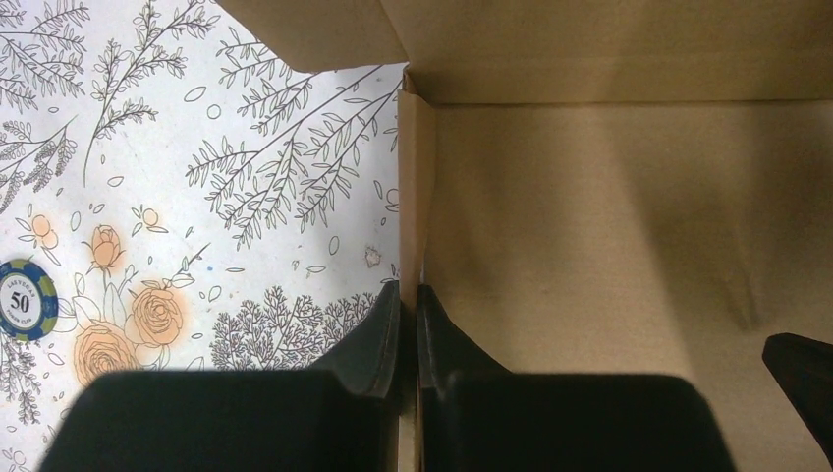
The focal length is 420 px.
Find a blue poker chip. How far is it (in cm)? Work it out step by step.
Location: (27, 287)
Endpoints: (28, 262), (28, 340)
Size in the image = 340 − 262 = 78 px
True size ≈ 3.9 cm
Distance from the camera = focal length × true size ÷ size in the image = 420 × 3.9 ÷ 78 = 21.0 cm
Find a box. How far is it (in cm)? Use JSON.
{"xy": [617, 123], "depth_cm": 13.2}
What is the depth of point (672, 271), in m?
0.13
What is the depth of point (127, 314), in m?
0.19
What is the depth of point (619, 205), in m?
0.13
